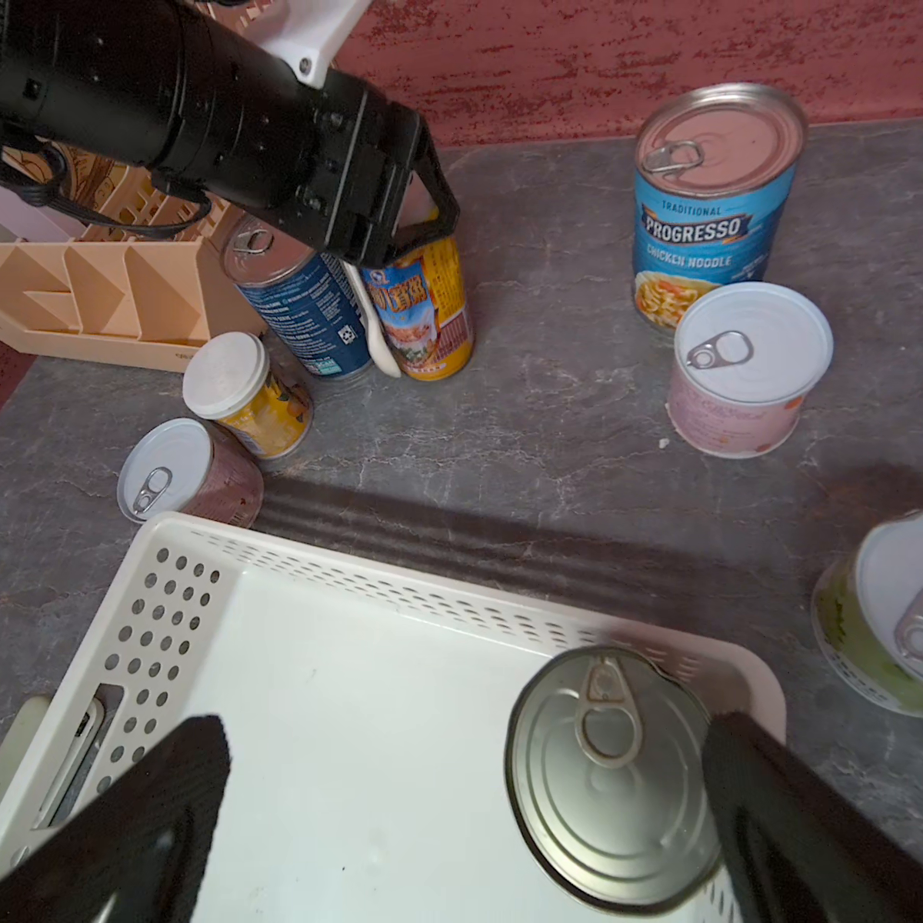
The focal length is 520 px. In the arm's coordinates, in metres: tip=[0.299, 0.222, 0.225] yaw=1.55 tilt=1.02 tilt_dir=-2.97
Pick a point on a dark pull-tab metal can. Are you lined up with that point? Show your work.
Dark pull-tab metal can: pixel (615, 775)
Spot straight below the gripper: (547, 761)
Offset right in the image ≈ 0.023 m
Offset up in the image ≈ -0.004 m
Image right, in the arm's axes = (cos(yaw), sin(yaw)) = (cos(1.55), sin(1.55)) = (0.021, 1.000)
Image up, in the arm's axes = (-sin(yaw), cos(yaw)) = (-1.000, 0.021)
Move = offset right * image right + offset up * image up = 0.023 * (0.021, 1.000) + (-0.004) * (-1.000, 0.021) = (0.004, 0.023) m
New position = tip + move = (0.299, 0.222) + (0.004, 0.023) = (0.303, 0.245) m
Distance to move = sqrt(0.004^2 + 0.023^2) = 0.023 m
Lined up (within 0.02 m)? 0.023 >= 0.02, so no
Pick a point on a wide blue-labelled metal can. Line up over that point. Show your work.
Wide blue-labelled metal can: pixel (303, 311)
Spot straight below the gripper: (547, 761)
Offset right in the image ≈ -0.153 m
Offset up in the image ≈ 0.260 m
Image right, in the arm's axes = (cos(yaw), sin(yaw)) = (cos(1.55), sin(1.55)) = (0.021, 1.000)
Image up, in the arm's axes = (-sin(yaw), cos(yaw)) = (-1.000, 0.021)
Move = offset right * image right + offset up * image up = -0.153 * (0.021, 1.000) + 0.260 * (-1.000, 0.021) = (-0.263, -0.148) m
New position = tip + move = (0.299, 0.222) + (-0.263, -0.148) = (0.036, 0.074) m
Distance to move = sqrt((-0.263)^2 + (-0.148)^2) = 0.302 m
Lined up to begin with (within 0.02 m)? 0.302 >= 0.02, so no
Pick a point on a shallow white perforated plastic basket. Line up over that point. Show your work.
Shallow white perforated plastic basket: pixel (163, 623)
Spot straight below the gripper: (547, 761)
Offset right in the image ≈ -0.241 m
Offset up in the image ≈ 0.071 m
Image right, in the arm's axes = (cos(yaw), sin(yaw)) = (cos(1.55), sin(1.55)) = (0.021, 1.000)
Image up, in the arm's axes = (-sin(yaw), cos(yaw)) = (-1.000, 0.021)
Move = offset right * image right + offset up * image up = -0.241 * (0.021, 1.000) + 0.071 * (-1.000, 0.021) = (-0.076, -0.240) m
New position = tip + move = (0.299, 0.222) + (-0.076, -0.240) = (0.223, -0.018) m
Distance to move = sqrt((-0.076)^2 + (-0.240)^2) = 0.252 m
Lined up to begin with (within 0.02 m)? 0.252 >= 0.02, so no
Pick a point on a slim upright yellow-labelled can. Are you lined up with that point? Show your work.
Slim upright yellow-labelled can: pixel (424, 320)
Spot straight below the gripper: (547, 761)
Offset right in the image ≈ -0.066 m
Offset up in the image ≈ 0.241 m
Image right, in the arm's axes = (cos(yaw), sin(yaw)) = (cos(1.55), sin(1.55)) = (0.021, 1.000)
Image up, in the arm's axes = (-sin(yaw), cos(yaw)) = (-1.000, 0.021)
Move = offset right * image right + offset up * image up = -0.066 * (0.021, 1.000) + 0.241 * (-1.000, 0.021) = (-0.242, -0.061) m
New position = tip + move = (0.299, 0.222) + (-0.242, -0.061) = (0.057, 0.161) m
Distance to move = sqrt((-0.242)^2 + (-0.061)^2) = 0.250 m
Lined up (within 0.02 m)? 0.250 >= 0.02, so no
